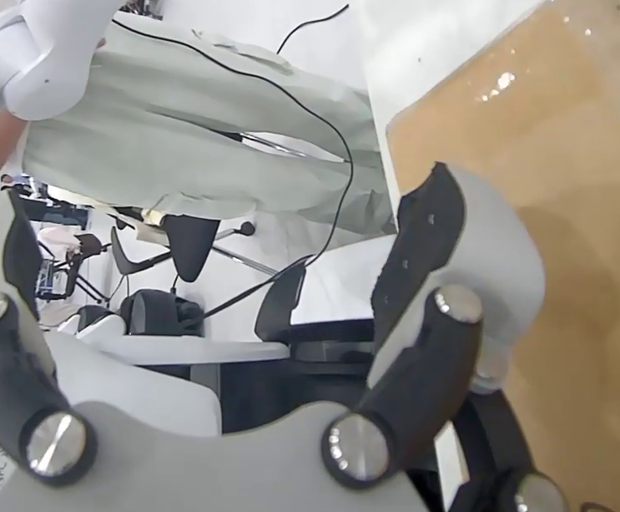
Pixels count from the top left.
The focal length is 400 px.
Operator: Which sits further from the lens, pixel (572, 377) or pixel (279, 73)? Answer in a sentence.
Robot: Pixel (279, 73) sits farther back.
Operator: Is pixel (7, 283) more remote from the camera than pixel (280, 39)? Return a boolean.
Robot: False
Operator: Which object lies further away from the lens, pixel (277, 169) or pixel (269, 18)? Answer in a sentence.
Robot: The farther one is pixel (269, 18).
